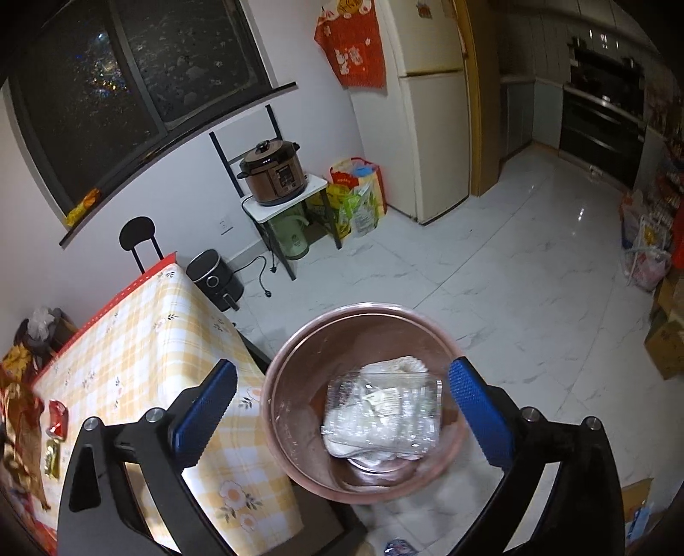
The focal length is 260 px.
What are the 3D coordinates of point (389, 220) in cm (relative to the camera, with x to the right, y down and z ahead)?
(31.0, -39.7, 159.9)

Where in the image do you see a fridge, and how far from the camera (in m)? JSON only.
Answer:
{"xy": [428, 107], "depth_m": 0.993}

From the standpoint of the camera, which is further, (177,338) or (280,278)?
(280,278)

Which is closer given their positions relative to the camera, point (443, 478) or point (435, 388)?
point (435, 388)

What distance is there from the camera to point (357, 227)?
1.516 metres

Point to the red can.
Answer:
(58, 419)

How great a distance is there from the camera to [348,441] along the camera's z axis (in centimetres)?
36.1

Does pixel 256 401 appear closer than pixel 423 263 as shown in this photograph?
Yes

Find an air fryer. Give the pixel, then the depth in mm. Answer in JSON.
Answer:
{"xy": [214, 278], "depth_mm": 1294}

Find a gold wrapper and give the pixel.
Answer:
[52,460]

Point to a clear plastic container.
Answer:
[385, 419]

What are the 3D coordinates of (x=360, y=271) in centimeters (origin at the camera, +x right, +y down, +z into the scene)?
(10.5, -6.6, 138.7)

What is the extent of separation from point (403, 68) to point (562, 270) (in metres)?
1.270

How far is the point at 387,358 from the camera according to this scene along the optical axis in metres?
0.404

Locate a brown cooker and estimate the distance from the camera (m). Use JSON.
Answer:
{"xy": [274, 173], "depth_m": 1.052}

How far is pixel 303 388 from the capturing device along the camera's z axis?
38.0cm

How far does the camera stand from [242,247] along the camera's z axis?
5.279 ft

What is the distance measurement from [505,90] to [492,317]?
1746 millimetres

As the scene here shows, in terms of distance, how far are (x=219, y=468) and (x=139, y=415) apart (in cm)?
17.0

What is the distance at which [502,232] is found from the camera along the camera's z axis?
4.279ft

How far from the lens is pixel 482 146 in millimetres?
1287

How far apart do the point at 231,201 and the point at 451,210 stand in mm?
1353

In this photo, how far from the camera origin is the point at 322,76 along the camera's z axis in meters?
1.208
